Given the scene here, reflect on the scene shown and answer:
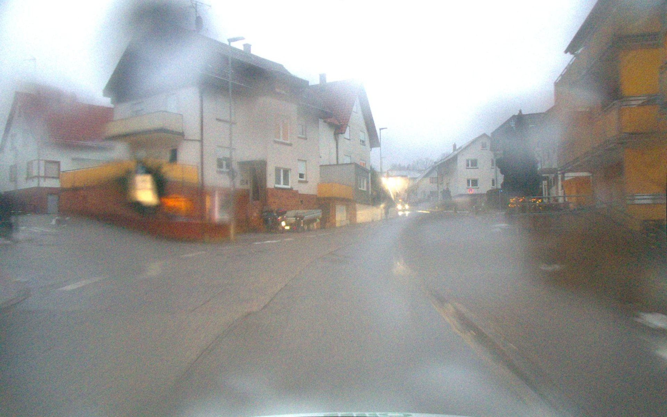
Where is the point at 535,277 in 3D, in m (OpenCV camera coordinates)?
(3.65, 1.28, 10.44)

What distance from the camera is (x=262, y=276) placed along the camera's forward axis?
37.4 ft

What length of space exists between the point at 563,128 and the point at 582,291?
18.8 m

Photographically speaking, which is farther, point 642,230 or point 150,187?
point 150,187

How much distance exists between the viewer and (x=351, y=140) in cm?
5351

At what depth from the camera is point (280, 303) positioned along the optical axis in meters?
8.66

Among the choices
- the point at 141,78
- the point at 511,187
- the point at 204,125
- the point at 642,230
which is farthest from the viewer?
the point at 511,187

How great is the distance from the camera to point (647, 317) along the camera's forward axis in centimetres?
675

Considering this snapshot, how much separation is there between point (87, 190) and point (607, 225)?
25.5 m

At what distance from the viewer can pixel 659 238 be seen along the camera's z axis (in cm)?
1396

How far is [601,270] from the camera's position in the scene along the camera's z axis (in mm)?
8918

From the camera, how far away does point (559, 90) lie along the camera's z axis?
25.1 metres

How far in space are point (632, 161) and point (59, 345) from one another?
1613 centimetres

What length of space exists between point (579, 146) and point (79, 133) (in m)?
42.6

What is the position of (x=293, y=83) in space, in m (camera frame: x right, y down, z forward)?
(-2.79, -7.14, 34.46)

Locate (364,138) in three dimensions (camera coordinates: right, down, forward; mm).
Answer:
(2597, -6430, 56810)

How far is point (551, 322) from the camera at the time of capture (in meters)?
6.78

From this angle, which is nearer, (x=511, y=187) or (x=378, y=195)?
(x=511, y=187)

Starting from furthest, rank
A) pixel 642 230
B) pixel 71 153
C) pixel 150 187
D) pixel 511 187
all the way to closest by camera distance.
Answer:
pixel 71 153 > pixel 511 187 > pixel 150 187 > pixel 642 230

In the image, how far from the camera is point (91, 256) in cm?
1491

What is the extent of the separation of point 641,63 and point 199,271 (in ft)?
46.1

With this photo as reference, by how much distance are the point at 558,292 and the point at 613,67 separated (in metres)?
13.8

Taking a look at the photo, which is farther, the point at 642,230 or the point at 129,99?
the point at 129,99
